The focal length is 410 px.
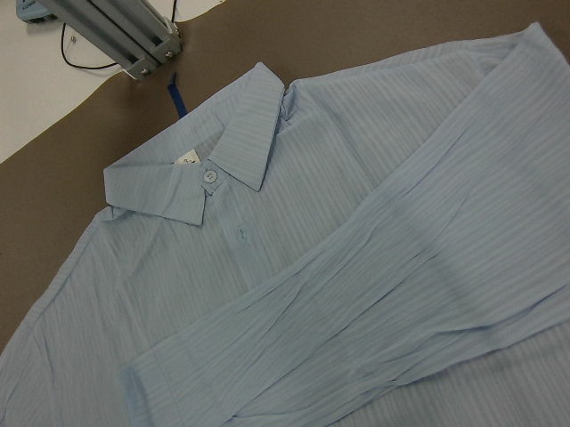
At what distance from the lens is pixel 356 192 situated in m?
0.340

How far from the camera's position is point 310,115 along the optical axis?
36.7 centimetres

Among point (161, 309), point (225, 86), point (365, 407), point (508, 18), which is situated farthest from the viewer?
point (225, 86)

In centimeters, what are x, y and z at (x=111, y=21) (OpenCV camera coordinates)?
(-16.3, -17.9, 38.5)

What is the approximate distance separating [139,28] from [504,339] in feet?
1.349

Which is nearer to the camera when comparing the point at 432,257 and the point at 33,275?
the point at 432,257

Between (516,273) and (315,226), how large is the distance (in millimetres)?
151

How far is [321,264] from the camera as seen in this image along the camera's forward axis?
1.102 feet

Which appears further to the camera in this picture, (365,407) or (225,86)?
(225,86)

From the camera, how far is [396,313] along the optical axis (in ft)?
1.001

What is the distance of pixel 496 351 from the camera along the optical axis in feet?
0.908

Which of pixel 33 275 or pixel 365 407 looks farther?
pixel 33 275

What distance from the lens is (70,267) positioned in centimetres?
43.5

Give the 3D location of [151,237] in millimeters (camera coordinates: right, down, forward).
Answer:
(-131, 25, 403)

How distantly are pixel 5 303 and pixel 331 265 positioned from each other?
37.7 cm

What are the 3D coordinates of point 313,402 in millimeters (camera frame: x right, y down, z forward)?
(20, 144, 311)

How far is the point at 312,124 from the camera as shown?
0.366 metres

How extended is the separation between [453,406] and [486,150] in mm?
185

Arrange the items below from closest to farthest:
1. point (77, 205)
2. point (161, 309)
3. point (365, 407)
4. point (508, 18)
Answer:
point (365, 407), point (508, 18), point (161, 309), point (77, 205)

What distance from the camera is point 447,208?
31.0 cm

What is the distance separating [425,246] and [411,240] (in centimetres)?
1.1

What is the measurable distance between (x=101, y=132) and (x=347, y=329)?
13.69 inches

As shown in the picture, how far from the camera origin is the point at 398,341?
0.300 m
